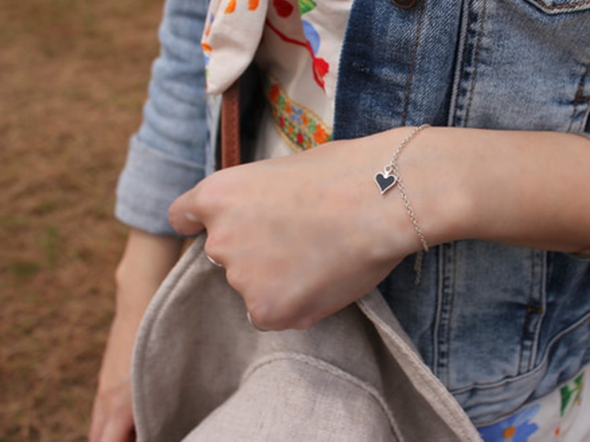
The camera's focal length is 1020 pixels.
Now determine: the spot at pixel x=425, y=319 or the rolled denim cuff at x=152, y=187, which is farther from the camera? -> rolled denim cuff at x=152, y=187
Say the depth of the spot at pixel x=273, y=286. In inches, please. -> 16.8
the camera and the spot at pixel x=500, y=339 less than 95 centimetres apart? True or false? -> true
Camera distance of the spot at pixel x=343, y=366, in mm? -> 465
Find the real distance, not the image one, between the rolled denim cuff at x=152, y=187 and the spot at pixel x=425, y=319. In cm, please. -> 20.4
